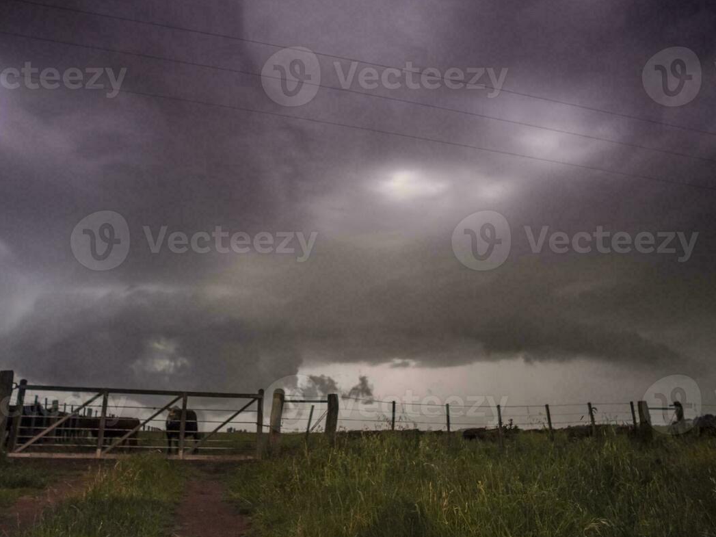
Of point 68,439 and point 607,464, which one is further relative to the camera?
point 68,439

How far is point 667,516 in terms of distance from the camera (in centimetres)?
510

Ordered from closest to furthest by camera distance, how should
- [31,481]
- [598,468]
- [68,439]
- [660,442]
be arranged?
[598,468] → [31,481] → [660,442] → [68,439]

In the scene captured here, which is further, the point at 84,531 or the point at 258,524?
the point at 258,524

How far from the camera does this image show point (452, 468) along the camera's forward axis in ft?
23.8

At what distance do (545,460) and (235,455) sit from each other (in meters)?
10.4

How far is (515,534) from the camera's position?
4714 mm

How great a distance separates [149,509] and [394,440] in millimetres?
3990

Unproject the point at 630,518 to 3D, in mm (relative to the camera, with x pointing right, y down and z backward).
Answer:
(2490, 2305, -5338)

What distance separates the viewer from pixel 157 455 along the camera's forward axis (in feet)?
43.2

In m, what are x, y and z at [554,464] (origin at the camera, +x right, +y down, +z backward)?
(2.31, 2.34, -6.80)

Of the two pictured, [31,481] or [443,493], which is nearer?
[443,493]

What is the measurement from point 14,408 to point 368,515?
40.4 feet

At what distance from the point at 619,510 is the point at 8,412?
46.4 feet

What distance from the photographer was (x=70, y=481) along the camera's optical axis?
37.3 feet

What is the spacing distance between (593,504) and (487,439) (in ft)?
56.8

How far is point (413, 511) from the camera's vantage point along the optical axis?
5337 mm

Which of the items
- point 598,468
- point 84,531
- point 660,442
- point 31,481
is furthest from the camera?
point 660,442

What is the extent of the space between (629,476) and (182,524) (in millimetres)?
5703

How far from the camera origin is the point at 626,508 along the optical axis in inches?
210

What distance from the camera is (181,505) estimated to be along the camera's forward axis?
29.5 feet

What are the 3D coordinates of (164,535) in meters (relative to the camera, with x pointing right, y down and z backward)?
(-2.33, 3.19, -6.45)

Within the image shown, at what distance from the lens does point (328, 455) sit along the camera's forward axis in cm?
947
